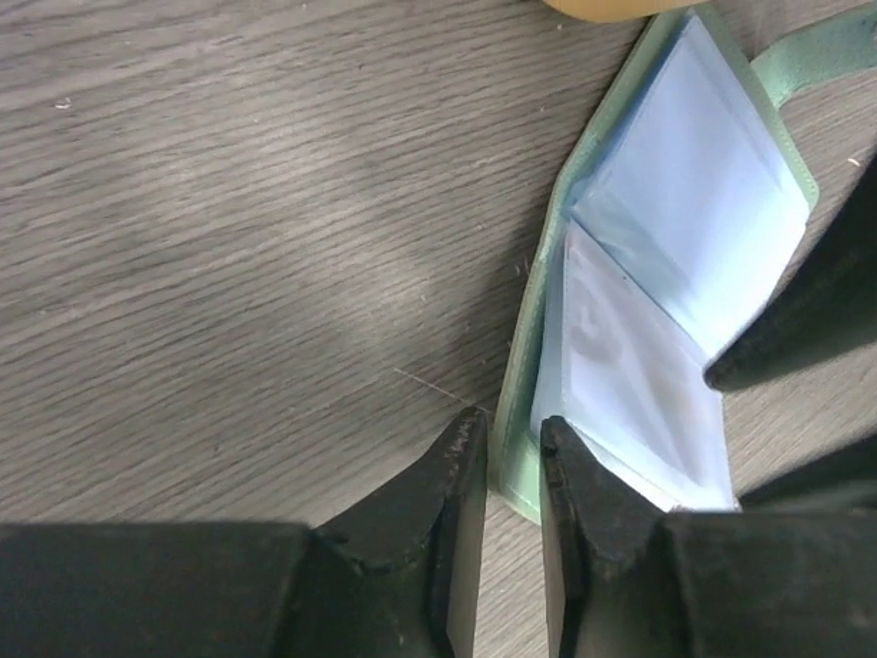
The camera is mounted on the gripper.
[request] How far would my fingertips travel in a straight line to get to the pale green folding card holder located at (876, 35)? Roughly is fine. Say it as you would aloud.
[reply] One hundred sixty millimetres
